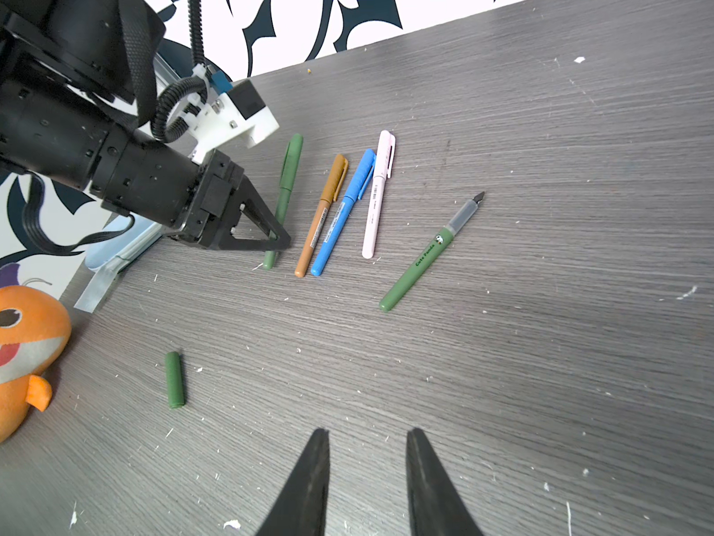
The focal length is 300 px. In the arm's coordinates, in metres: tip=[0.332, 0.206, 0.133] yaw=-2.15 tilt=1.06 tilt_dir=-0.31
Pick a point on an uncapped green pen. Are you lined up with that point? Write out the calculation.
Uncapped green pen: pixel (416, 267)
Going straight down, the gripper lands at: (455, 451)
Gap right in the image: about -0.012 m
Gap up in the image: about 0.122 m
Image right, in the arm's axes = (cos(yaw), sin(yaw)) = (cos(-2.15), sin(-2.15)) = (-0.547, -0.837)
Image up, in the arm's axes = (-sin(yaw), cos(yaw)) = (0.837, -0.547)
Move = gap right * image right + gap up * image up = -0.012 * (-0.547, -0.837) + 0.122 * (0.837, -0.547) = (0.109, -0.057) m
Goal = tip + move = (0.332, 0.206) + (0.109, -0.057) = (0.441, 0.149) m
Length of the move = sqrt(0.109^2 + (-0.057)^2) = 0.123 m
Lined up (within 0.02 m)? 0.123 >= 0.02, so no
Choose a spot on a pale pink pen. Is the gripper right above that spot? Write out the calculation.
Pale pink pen: pixel (377, 194)
Going straight down, the gripper lands at: (455, 451)
Gap right in the image: about -0.044 m
Gap up in the image: about 0.204 m
Image right, in the arm's axes = (cos(yaw), sin(yaw)) = (cos(-2.15), sin(-2.15)) = (-0.547, -0.837)
Image up, in the arm's axes = (-sin(yaw), cos(yaw)) = (0.837, -0.547)
Move = gap right * image right + gap up * image up = -0.044 * (-0.547, -0.837) + 0.204 * (0.837, -0.547) = (0.195, -0.075) m
Goal = tip + move = (0.332, 0.206) + (0.195, -0.075) = (0.527, 0.131) m
Length of the move = sqrt(0.195^2 + (-0.075)^2) = 0.209 m
Lined up (within 0.02 m)? 0.209 >= 0.02, so no
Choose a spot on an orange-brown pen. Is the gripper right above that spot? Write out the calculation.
Orange-brown pen: pixel (321, 215)
Going straight down, the gripper lands at: (455, 451)
Gap right in the image: about -0.109 m
Gap up in the image: about 0.203 m
Image right, in the arm's axes = (cos(yaw), sin(yaw)) = (cos(-2.15), sin(-2.15)) = (-0.547, -0.837)
Image up, in the arm's axes = (-sin(yaw), cos(yaw)) = (0.837, -0.547)
Move = gap right * image right + gap up * image up = -0.109 * (-0.547, -0.837) + 0.203 * (0.837, -0.547) = (0.230, -0.020) m
Goal = tip + move = (0.332, 0.206) + (0.230, -0.020) = (0.562, 0.186) m
Length of the move = sqrt(0.230^2 + (-0.020)^2) = 0.231 m
Lined up (within 0.02 m)? 0.231 >= 0.02, so no
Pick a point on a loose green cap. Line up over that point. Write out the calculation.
Loose green cap: pixel (174, 380)
Going straight down, the gripper lands at: (455, 451)
Gap right in the image: about -0.271 m
Gap up in the image: about 0.060 m
Image right, in the arm's axes = (cos(yaw), sin(yaw)) = (cos(-2.15), sin(-2.15)) = (-0.547, -0.837)
Image up, in the arm's axes = (-sin(yaw), cos(yaw)) = (0.837, -0.547)
Move = gap right * image right + gap up * image up = -0.271 * (-0.547, -0.837) + 0.060 * (0.837, -0.547) = (0.198, 0.194) m
Goal = tip + move = (0.332, 0.206) + (0.198, 0.194) = (0.530, 0.400) m
Length of the move = sqrt(0.198^2 + 0.194^2) = 0.277 m
Lined up to begin with (within 0.02 m)? 0.277 >= 0.02, so no
